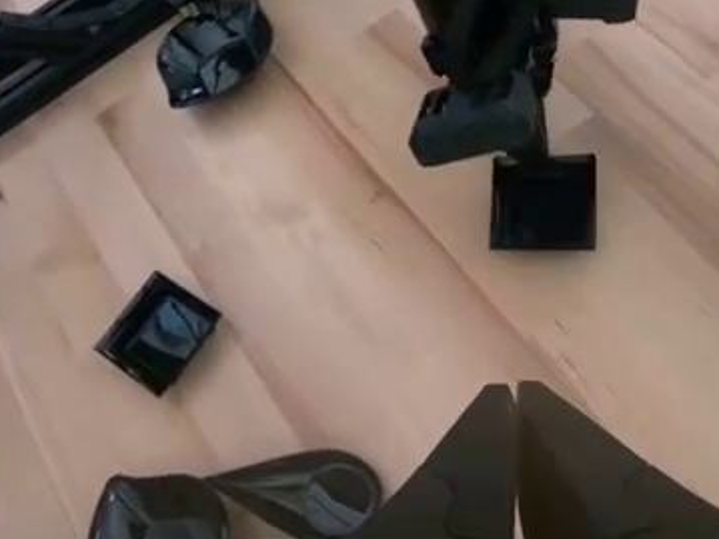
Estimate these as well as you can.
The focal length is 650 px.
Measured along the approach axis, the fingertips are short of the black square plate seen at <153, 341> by 27cm.
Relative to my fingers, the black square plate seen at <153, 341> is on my left.
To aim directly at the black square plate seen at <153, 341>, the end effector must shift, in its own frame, down.
